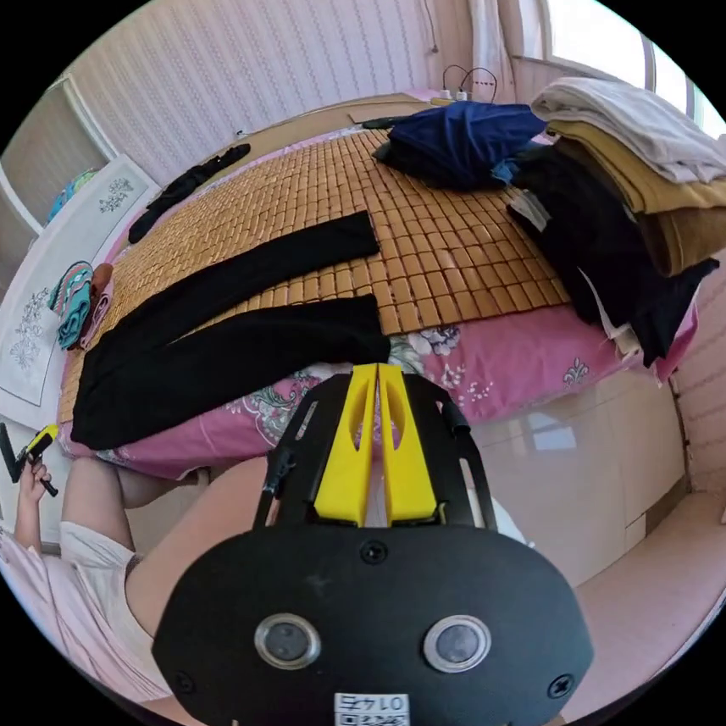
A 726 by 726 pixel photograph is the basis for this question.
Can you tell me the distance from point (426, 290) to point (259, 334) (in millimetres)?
229

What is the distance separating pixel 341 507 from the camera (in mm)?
58

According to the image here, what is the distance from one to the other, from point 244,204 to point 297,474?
715 millimetres

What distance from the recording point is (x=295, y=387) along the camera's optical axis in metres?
0.288

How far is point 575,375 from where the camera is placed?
242 mm

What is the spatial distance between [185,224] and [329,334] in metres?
0.794

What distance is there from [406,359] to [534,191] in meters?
0.317

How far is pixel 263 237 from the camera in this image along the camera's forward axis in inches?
16.39

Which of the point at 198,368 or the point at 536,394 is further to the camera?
the point at 198,368

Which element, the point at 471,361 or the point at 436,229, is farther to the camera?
the point at 436,229

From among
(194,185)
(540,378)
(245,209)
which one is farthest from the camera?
(194,185)

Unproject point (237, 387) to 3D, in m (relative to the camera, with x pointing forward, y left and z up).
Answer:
(0.300, 0.173, -0.033)

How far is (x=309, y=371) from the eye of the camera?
0.291 m

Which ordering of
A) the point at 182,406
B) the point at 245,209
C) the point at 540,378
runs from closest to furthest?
the point at 540,378 → the point at 182,406 → the point at 245,209

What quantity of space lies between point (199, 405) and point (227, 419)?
2.35 inches

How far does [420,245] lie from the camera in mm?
324

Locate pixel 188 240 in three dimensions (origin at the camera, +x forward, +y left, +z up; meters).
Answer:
(0.533, 0.515, 0.358)

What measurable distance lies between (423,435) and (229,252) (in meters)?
0.538

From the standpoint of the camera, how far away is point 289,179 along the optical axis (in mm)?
517

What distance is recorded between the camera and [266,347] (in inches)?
11.77

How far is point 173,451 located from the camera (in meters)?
0.317

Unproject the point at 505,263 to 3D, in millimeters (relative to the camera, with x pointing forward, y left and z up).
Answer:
(285, -202, 143)

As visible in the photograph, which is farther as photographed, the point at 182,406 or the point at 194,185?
the point at 194,185
